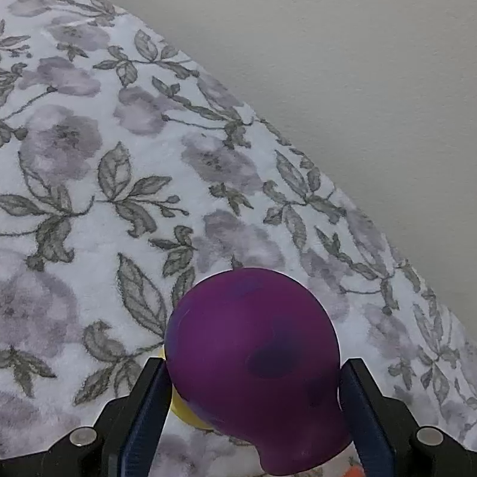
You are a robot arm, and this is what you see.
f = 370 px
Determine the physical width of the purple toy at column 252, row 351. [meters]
about 0.052 meters
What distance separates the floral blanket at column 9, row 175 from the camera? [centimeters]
about 19.7 centimeters
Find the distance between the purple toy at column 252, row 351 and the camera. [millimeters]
about 100 millimeters
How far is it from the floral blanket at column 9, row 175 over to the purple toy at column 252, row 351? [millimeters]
about 205 millimeters
